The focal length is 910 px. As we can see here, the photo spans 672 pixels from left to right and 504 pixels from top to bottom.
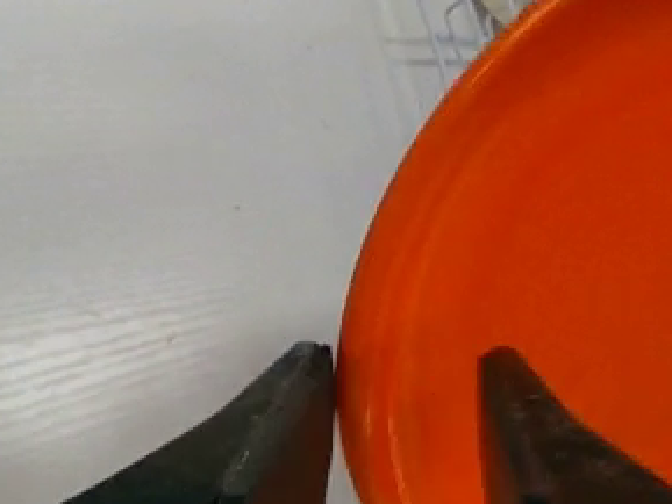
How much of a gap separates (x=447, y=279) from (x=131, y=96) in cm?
23.6

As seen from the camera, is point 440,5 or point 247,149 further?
point 440,5

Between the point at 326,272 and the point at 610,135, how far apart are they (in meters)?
0.237

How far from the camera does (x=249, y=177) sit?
38.8cm

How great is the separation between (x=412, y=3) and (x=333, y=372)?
366 millimetres

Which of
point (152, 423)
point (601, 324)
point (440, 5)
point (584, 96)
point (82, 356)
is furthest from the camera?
point (440, 5)

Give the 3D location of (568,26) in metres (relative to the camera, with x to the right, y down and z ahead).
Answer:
(0.039, -0.037, 0.147)

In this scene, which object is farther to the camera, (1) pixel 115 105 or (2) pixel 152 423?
(1) pixel 115 105

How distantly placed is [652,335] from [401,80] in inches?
11.43

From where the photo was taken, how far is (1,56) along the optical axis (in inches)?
13.33

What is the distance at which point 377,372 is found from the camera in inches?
6.11

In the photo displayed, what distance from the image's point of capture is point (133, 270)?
34.4cm

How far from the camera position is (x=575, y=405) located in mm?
191

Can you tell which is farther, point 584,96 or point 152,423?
point 584,96

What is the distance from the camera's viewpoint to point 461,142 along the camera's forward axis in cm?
14.8

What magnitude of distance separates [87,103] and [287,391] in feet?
0.835

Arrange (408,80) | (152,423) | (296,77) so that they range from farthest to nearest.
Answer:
(408,80), (296,77), (152,423)

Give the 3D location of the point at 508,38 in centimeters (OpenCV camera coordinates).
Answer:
(2.7, -3.4, 14.2)

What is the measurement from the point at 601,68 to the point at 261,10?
283 millimetres

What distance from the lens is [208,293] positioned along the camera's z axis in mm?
359

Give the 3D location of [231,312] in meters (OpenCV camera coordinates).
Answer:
(-0.040, 0.024, 0.363)

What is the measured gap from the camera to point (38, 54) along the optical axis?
0.348 meters

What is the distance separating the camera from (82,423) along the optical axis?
113 mm
